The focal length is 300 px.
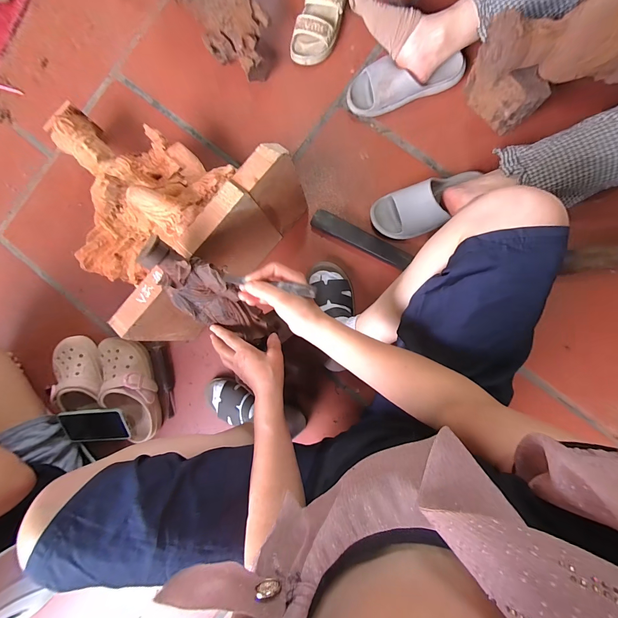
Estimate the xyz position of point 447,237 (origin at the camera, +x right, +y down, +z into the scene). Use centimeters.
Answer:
(18.8, -9.7, 41.1)

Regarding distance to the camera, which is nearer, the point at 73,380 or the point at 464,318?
the point at 464,318

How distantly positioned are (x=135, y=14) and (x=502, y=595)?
119.5 centimetres

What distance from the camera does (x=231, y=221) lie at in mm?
510

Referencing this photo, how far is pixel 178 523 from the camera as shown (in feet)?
1.18

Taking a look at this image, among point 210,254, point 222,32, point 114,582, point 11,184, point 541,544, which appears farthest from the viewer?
point 11,184

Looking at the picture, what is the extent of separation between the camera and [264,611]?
18.9cm

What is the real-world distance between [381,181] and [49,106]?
867 millimetres

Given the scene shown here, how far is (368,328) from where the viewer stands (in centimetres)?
52.3

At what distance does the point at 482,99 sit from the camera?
63.6 centimetres

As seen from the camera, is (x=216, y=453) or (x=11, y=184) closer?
(x=216, y=453)

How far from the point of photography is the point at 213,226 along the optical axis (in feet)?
1.62

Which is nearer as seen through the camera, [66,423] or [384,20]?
[384,20]

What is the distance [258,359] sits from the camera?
1.542ft

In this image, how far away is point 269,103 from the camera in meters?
0.74

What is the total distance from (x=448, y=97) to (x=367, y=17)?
0.783 ft

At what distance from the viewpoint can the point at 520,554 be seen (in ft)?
0.45

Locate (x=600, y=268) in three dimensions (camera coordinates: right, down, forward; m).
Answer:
(0.589, -0.081, 0.612)

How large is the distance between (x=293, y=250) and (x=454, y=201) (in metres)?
0.35

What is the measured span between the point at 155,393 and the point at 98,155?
54.1 centimetres

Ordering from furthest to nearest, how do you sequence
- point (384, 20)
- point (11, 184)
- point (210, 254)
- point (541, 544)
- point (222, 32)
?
point (11, 184) → point (222, 32) → point (384, 20) → point (210, 254) → point (541, 544)

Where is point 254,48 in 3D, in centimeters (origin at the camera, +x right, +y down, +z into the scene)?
(-12.1, -57.5, 67.1)

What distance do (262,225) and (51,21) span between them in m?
0.81
